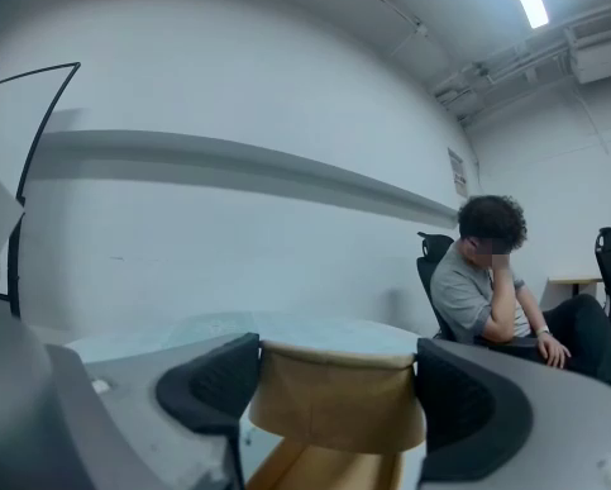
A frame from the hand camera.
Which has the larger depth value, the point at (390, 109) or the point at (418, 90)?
From the camera's viewpoint, the farther of the point at (390, 109) and the point at (418, 90) is the point at (418, 90).
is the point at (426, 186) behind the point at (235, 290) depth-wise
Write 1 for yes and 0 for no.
1
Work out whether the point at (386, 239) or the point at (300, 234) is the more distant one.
Between the point at (386, 239) and the point at (300, 234), the more distant from the lens is the point at (386, 239).
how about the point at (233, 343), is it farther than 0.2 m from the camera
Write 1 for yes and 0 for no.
0
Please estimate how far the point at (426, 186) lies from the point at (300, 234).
A string stretched from the point at (426, 186) to the point at (300, 234) would measure 1.18 m.
